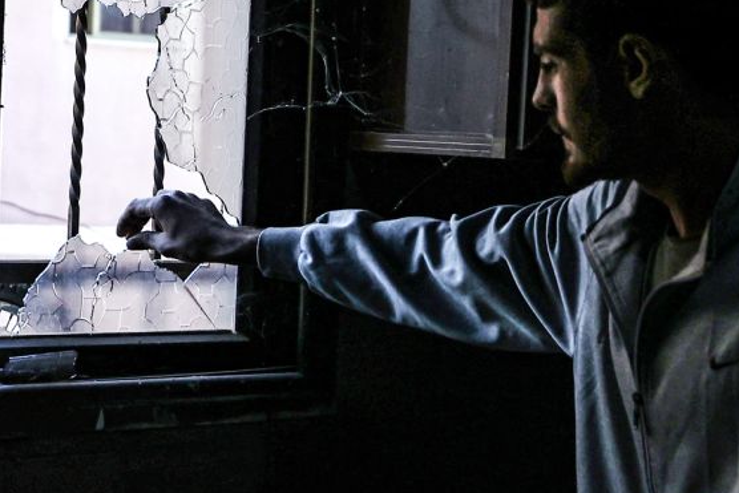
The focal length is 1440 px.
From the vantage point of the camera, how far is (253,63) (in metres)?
2.17

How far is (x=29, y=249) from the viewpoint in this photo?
9.14ft

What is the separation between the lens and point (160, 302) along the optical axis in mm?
2138

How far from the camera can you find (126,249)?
2.08 m

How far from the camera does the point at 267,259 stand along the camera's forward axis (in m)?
1.99

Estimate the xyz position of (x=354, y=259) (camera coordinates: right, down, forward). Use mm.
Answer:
(-22, 18, 1945)

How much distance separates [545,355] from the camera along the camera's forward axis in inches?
101

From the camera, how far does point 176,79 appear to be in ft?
6.94

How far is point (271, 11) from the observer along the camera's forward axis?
2.15m

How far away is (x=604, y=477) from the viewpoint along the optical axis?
1.64 m

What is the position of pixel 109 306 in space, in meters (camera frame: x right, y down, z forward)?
(-0.38, 0.09, 2.09)

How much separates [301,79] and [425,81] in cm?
20

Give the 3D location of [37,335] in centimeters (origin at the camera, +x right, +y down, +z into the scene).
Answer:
(-47, 13, 202)
